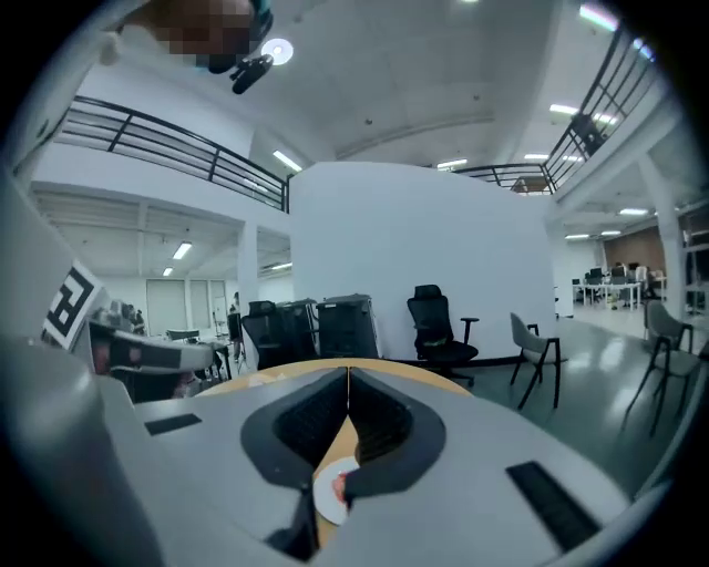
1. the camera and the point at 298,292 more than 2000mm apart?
Yes.
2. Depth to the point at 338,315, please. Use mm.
Roughly 1698mm from the viewpoint.
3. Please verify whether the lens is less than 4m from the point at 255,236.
Yes.
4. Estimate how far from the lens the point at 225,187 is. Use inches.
72.8in.
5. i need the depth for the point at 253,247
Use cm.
Roughly 230.9cm from the viewpoint.
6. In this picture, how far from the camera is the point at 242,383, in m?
Approximately 0.588m.
